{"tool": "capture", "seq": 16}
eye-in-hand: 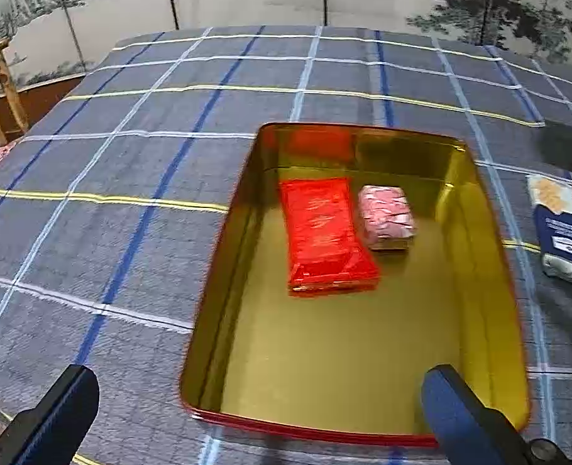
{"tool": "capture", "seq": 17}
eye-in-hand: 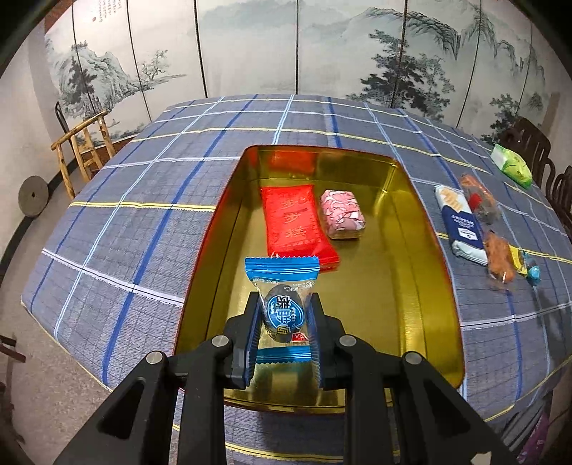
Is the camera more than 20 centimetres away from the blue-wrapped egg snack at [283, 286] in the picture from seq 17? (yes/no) No.
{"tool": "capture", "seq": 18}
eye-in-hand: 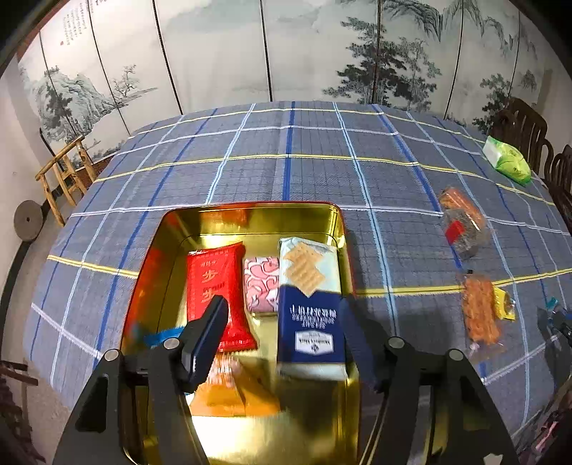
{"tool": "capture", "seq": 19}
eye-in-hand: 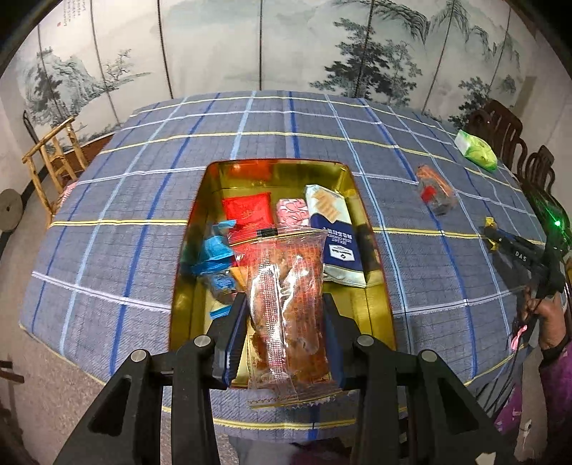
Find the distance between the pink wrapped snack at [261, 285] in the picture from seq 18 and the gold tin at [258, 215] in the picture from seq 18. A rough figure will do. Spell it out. Seven centimetres.
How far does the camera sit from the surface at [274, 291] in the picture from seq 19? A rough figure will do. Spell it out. Eleven centimetres.
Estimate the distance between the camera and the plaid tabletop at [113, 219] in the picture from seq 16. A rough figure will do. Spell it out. Thirty-two centimetres.
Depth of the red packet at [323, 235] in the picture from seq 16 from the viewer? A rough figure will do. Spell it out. Twenty-seven centimetres.
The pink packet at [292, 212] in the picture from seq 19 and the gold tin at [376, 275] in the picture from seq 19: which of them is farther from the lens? The pink packet.
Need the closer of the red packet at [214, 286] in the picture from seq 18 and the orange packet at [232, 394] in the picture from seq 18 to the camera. The orange packet.
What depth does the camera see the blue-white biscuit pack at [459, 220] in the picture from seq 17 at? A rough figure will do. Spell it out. Twenty-one centimetres.
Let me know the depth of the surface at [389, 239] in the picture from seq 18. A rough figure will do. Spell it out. Twenty-three centimetres.
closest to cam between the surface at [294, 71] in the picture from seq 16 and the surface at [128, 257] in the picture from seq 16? The surface at [128, 257] in the picture from seq 16.
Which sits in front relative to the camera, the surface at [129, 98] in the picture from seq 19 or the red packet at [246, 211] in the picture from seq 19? The red packet at [246, 211] in the picture from seq 19.
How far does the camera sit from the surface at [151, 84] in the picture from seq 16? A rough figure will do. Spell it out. Fifty-one centimetres.
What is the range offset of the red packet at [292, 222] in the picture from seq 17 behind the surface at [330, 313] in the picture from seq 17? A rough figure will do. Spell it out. Four centimetres.
